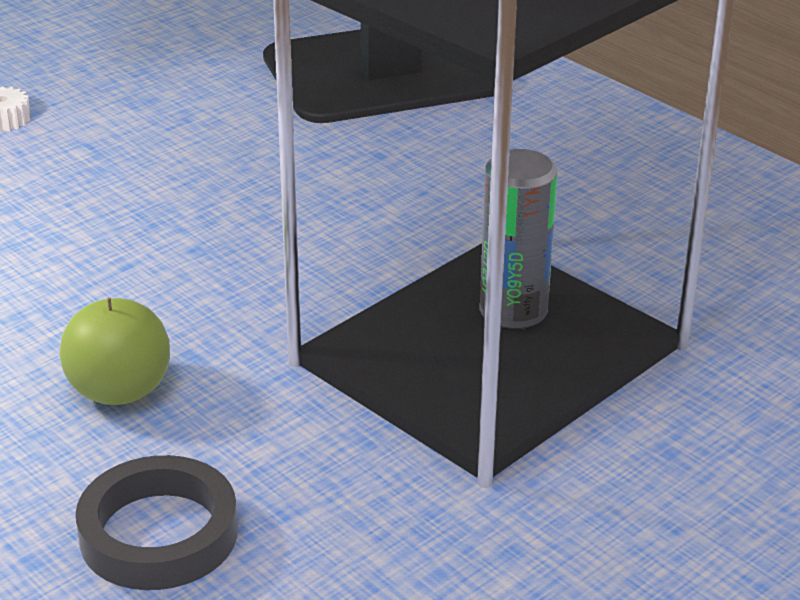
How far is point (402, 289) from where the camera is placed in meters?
1.291

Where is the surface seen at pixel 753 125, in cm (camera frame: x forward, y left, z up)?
(313.0, -68.2, 33.7)

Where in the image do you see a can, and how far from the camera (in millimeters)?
(524, 238), 1194 millimeters

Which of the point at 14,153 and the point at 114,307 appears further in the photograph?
the point at 14,153

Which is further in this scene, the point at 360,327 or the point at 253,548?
the point at 360,327

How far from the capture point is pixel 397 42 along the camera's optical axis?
62.25 inches

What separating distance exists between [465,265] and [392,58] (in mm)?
346

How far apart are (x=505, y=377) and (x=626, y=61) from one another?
2.259 metres

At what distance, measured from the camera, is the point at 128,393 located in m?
1.159

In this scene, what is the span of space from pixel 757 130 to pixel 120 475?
225.1 centimetres

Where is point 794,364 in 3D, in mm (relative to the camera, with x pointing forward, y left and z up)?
(1234, -300, -49)

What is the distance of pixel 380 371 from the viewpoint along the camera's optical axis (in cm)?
120.2

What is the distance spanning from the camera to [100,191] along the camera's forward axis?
1.437m

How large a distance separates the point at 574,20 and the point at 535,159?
21.6cm

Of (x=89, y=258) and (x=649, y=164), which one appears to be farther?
(x=649, y=164)

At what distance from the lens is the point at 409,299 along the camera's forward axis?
1.279 metres

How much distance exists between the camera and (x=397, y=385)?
3.899 feet

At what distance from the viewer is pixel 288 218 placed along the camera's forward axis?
45.36 inches
